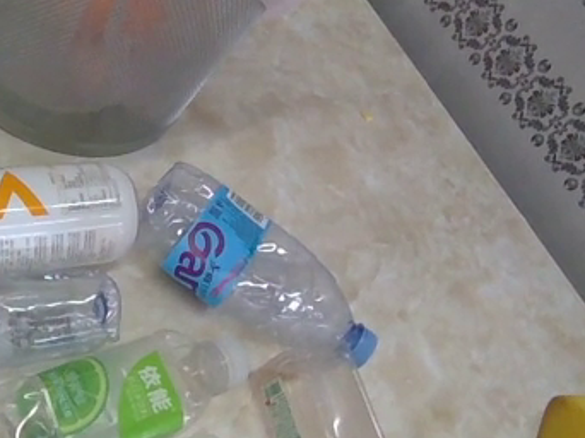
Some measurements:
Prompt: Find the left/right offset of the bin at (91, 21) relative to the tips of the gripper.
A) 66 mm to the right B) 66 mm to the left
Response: B)

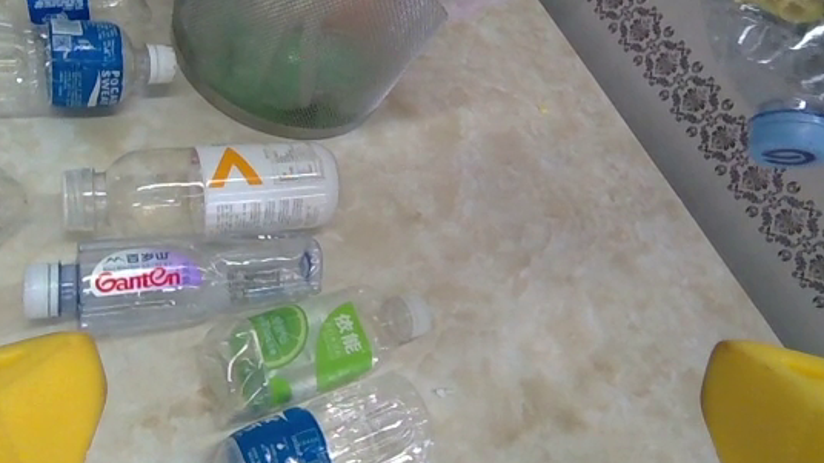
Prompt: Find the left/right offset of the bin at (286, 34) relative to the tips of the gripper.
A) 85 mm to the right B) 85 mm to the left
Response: B)

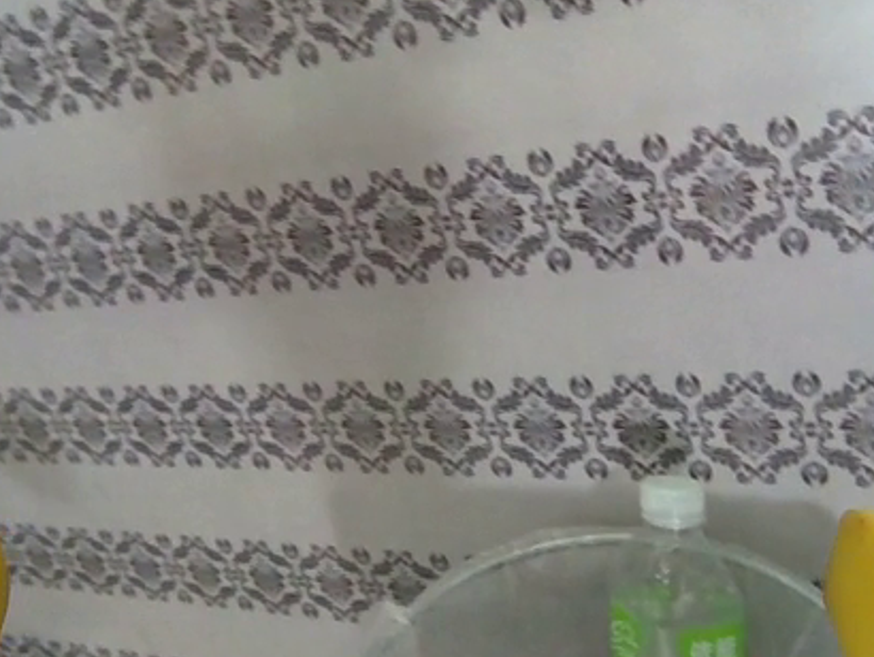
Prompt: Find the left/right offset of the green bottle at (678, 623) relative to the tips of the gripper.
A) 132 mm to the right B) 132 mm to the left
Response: A)

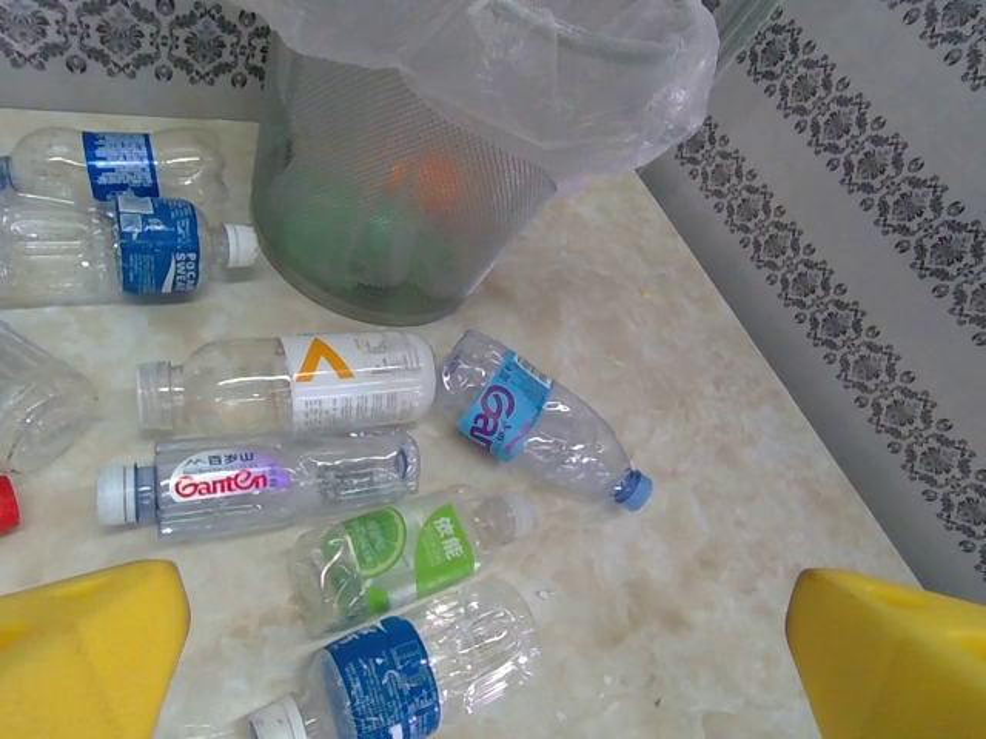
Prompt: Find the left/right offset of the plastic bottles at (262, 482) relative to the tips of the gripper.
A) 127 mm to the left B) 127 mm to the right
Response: A)

